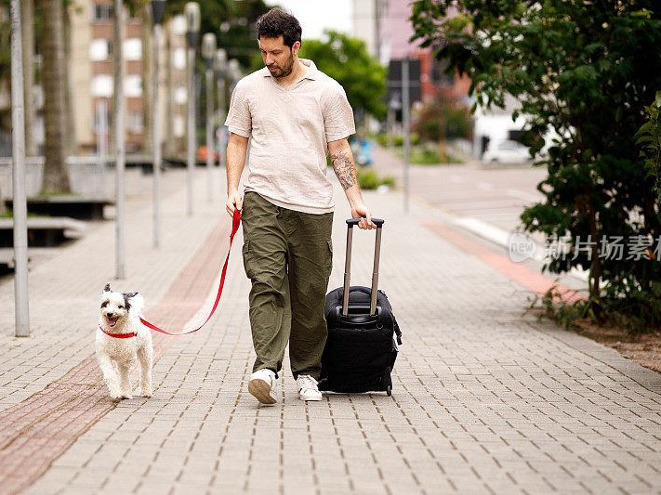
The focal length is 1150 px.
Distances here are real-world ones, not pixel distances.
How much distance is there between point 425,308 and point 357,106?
59926 millimetres

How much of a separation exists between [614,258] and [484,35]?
2.41 metres

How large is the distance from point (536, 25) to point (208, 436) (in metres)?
5.62

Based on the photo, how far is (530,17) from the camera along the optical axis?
10.2m

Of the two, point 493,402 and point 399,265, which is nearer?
point 493,402

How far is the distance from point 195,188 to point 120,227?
24.6 m

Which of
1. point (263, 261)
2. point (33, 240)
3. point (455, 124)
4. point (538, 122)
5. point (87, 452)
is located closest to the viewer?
point (87, 452)

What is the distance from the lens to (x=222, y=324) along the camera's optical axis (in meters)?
10.3

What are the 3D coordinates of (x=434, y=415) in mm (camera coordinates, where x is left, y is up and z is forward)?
(-571, -922, 6295)

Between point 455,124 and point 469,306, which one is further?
point 455,124

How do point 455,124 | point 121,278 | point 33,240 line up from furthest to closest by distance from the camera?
point 455,124, point 33,240, point 121,278

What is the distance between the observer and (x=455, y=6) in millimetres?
10941

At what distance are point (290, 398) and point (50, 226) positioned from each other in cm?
1208

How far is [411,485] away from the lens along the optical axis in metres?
4.75

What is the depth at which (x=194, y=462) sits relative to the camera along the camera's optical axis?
5042mm

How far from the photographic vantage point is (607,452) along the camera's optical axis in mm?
5420

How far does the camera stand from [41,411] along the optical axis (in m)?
6.20

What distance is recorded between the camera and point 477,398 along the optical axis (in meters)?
6.87

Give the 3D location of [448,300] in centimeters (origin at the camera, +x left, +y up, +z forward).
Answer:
(-127, -57, 1234)

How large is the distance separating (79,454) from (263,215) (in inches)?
68.2

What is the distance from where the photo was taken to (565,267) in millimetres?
10633

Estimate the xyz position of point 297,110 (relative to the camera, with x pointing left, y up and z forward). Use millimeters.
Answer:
(178, 748, 6291)

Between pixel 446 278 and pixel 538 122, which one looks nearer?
pixel 538 122
